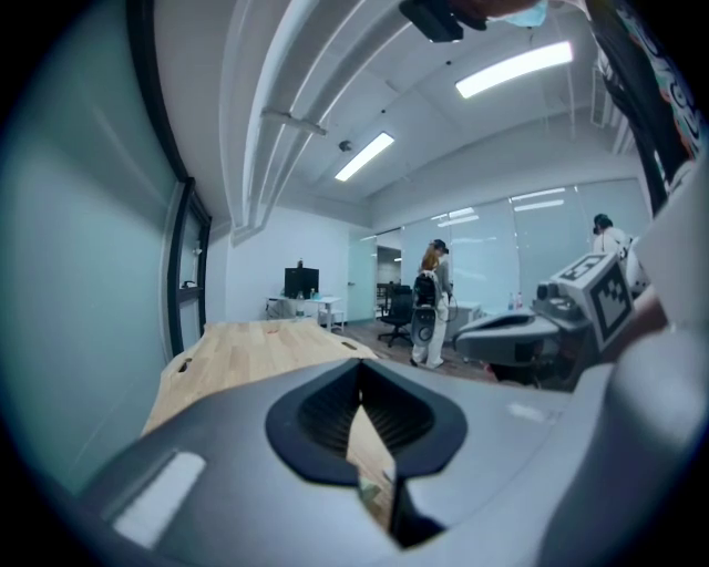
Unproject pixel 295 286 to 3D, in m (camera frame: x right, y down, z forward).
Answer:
(-0.938, 0.121, 2.446)

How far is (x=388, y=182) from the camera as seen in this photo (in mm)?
3606

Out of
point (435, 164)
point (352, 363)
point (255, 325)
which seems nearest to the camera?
point (352, 363)

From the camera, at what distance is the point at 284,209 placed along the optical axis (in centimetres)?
310.2

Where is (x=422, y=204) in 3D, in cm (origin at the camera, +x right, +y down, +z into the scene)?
(137.2, -155.8, 322.9)

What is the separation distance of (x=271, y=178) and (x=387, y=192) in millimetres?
2739

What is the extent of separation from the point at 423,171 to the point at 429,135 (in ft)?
3.390

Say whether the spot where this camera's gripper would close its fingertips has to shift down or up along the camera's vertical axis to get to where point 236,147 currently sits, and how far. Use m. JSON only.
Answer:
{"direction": "up", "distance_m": 1.028}

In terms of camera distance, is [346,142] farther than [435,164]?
No

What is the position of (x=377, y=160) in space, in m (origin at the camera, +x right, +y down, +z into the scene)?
(0.386, -2.296, 2.845)

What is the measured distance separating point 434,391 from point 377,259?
15.381 feet

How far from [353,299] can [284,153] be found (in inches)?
134.18

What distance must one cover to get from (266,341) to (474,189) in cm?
349.6

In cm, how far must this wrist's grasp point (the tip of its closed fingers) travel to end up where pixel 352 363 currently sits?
1.4

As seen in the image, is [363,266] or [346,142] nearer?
[346,142]

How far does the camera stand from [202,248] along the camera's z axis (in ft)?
4.921

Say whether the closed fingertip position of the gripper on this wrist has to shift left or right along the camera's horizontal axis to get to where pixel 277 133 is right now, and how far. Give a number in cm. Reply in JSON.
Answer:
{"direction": "left", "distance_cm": 53.3}

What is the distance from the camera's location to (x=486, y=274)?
7.594ft

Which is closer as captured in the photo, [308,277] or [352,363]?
[352,363]

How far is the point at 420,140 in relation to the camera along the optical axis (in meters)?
2.247

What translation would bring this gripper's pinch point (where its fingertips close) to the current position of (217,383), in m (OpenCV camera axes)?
(-0.412, 0.253, 0.244)

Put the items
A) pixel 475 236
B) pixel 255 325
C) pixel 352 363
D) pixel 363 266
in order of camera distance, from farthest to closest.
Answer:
pixel 363 266 → pixel 475 236 → pixel 255 325 → pixel 352 363

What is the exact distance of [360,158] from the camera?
7.145 feet

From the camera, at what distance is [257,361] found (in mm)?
538

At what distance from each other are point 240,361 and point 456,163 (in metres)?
3.939

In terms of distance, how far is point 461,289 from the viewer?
2.655 meters

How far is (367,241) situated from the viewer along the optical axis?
14.424 ft
